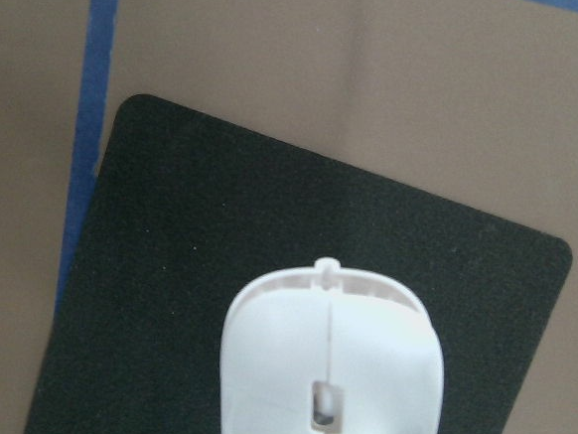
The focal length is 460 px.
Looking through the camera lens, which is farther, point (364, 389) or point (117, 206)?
point (117, 206)

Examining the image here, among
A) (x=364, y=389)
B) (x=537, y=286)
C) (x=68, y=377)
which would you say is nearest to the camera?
(x=364, y=389)

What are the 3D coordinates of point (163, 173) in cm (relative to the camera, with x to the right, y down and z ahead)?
(-5.0, -1.8, 18.5)

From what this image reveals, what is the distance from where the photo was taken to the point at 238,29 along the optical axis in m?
0.181

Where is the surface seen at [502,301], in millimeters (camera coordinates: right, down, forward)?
(97, 39, 211)

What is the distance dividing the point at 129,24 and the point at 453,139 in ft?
0.456

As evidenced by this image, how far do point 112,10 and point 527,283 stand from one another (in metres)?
0.210

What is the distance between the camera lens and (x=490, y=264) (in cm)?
20.7

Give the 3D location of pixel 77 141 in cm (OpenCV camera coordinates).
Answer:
(-8.3, -3.0, 18.0)

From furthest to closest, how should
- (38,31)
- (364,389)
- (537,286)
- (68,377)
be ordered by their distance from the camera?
(537,286)
(68,377)
(38,31)
(364,389)

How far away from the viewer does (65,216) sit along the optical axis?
18.3cm

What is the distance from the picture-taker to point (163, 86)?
181 mm

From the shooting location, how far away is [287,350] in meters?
0.131

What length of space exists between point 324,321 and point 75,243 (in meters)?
0.112

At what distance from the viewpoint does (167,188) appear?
0.186 meters

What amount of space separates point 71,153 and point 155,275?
2.31 inches

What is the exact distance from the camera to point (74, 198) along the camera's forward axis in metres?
0.183

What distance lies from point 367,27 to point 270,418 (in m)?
0.150

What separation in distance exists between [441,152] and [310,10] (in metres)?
0.080

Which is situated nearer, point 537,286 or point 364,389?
point 364,389

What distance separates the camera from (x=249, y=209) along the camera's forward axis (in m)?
0.191

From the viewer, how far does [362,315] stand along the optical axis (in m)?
0.135

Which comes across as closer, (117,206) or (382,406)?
(382,406)
